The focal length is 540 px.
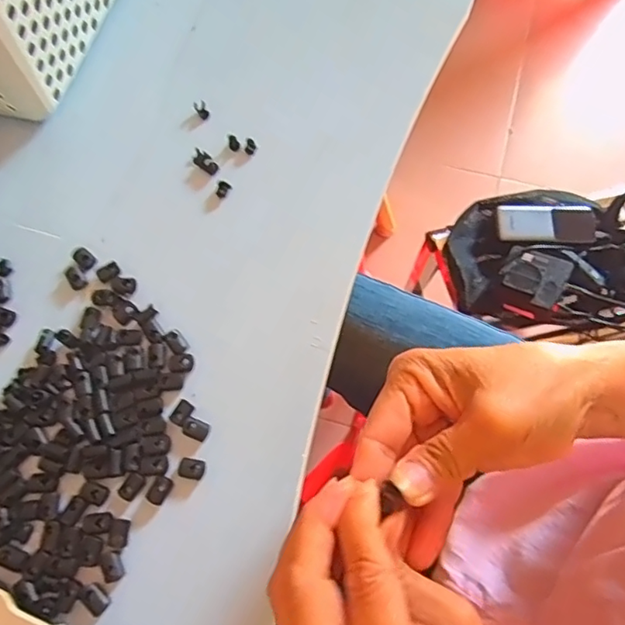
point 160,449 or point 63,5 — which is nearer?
point 160,449

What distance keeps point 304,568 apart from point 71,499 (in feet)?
0.529

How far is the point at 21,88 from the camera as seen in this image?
0.354 m

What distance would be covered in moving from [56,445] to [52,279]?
11.1 centimetres

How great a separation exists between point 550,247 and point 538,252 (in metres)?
0.023

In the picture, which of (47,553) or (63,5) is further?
(63,5)

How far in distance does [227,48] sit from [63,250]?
0.301 meters

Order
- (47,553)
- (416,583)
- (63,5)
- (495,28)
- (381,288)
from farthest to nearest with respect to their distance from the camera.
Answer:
(495,28) → (381,288) → (63,5) → (47,553) → (416,583)

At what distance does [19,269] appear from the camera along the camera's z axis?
356mm

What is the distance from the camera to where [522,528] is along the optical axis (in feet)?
1.244

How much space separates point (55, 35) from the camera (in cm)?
36.4

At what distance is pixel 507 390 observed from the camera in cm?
24.5

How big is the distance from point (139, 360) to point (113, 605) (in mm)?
132

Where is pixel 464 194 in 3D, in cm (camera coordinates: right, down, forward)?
(31.2, -24.5, 113.0)

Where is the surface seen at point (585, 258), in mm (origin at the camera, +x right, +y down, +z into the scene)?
(355, -71, 721)

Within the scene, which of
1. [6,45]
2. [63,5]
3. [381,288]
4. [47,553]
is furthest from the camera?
[381,288]

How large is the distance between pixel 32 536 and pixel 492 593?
0.928 ft

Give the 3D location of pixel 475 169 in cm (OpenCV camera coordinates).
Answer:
(33.7, -29.7, 113.3)

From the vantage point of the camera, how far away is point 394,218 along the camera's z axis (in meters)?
1.091

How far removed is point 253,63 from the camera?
1.834ft

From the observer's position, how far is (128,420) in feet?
1.049

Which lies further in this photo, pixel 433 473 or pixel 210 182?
pixel 210 182

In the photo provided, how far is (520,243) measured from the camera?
722mm
